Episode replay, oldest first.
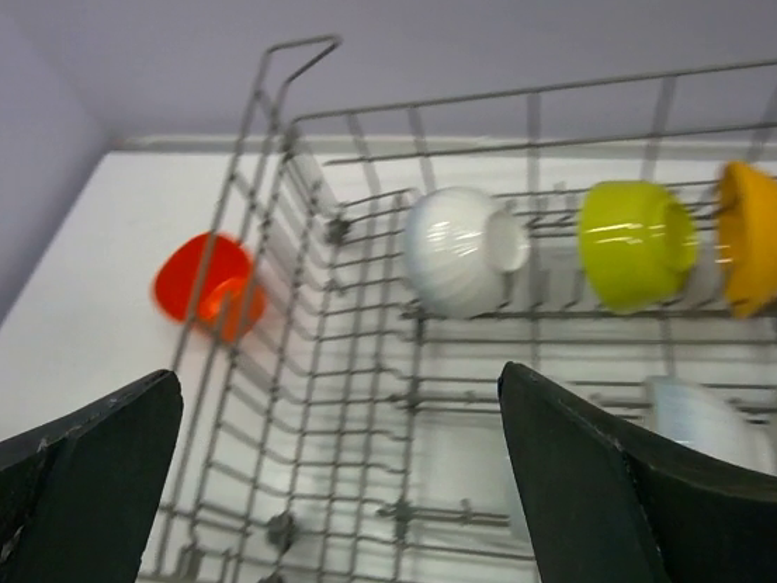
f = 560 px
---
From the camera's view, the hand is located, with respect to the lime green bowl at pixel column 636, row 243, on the left.
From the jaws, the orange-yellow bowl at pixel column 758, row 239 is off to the right as seen in the photo.
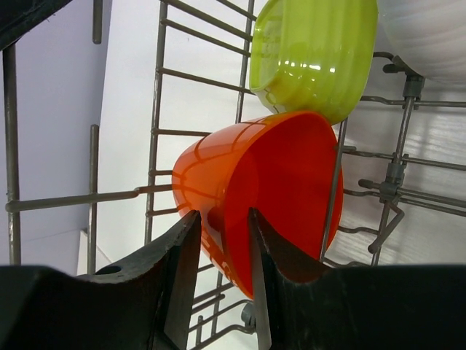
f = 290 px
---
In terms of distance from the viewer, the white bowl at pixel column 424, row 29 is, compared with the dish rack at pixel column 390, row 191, closer.
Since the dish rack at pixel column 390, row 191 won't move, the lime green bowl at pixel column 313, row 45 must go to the right in the image to meet it.
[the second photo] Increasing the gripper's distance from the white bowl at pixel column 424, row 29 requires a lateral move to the left.
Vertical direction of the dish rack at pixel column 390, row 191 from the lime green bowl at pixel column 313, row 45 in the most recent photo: down
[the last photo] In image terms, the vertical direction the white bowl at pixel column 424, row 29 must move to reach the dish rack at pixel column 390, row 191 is down.
